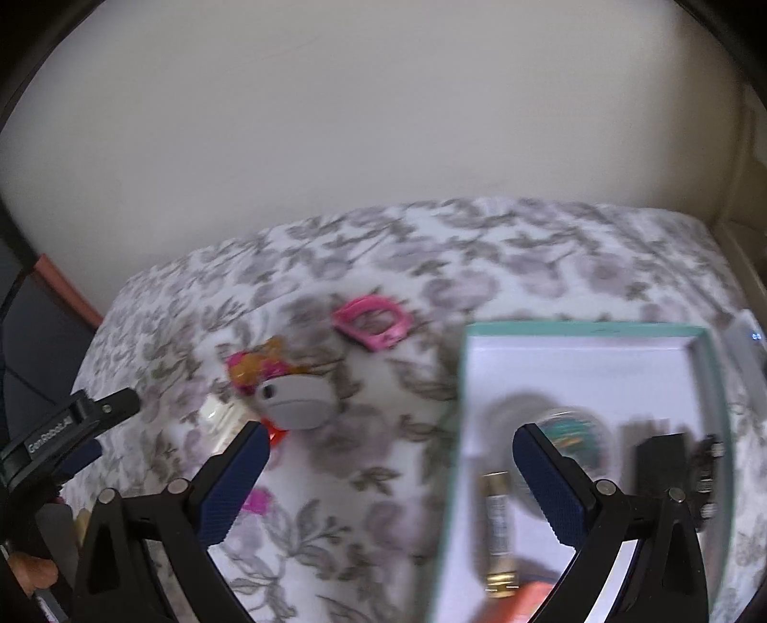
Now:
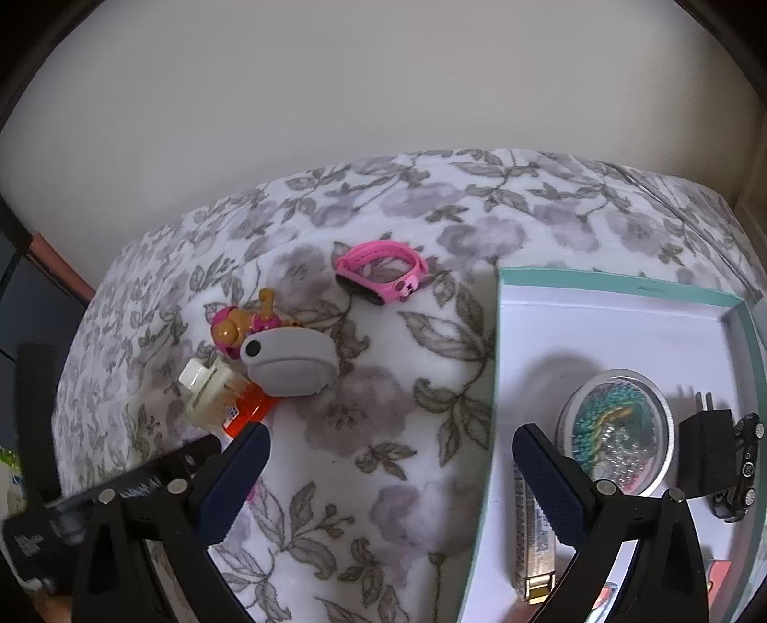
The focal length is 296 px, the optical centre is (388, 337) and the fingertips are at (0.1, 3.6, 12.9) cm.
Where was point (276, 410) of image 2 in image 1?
[285, 441]
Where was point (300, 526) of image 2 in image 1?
[305, 536]
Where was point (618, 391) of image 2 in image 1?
[566, 424]
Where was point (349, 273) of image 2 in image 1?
[343, 326]
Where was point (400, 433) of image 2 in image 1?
[387, 459]
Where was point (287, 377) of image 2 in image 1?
[294, 414]
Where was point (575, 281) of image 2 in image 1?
[537, 330]
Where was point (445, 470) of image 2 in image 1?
[424, 488]
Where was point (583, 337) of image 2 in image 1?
[542, 377]
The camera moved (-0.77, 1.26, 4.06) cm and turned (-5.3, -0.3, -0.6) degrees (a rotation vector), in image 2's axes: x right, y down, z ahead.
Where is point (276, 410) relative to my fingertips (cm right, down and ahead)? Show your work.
In image 1: (285, 441)
Lens distortion: too large to triangulate
Depth by eye ≈ 19.0 cm
Right of the camera ≈ -7.8 cm
Down from the camera ≈ 5.0 cm
From the fingertips = (right, down, depth) − fingertips = (-7.8, 5.0, 19.0) − (0.1, 3.6, 12.9) = (-7.9, 1.4, 6.1) cm
Between the fingers? no
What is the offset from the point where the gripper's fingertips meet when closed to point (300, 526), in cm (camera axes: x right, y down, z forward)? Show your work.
In image 1: (305, 536)
Lens distortion: too large to triangulate
Depth by eye ≈ 14.9 cm
Right of the camera ≈ -5.4 cm
Down from the camera ≈ 11.6 cm
From the fingertips = (right, down, depth) − fingertips = (-5.4, 11.6, 14.9) − (0.1, 3.6, 12.9) = (-5.5, 8.0, 2.0) cm
Between the fingers? no
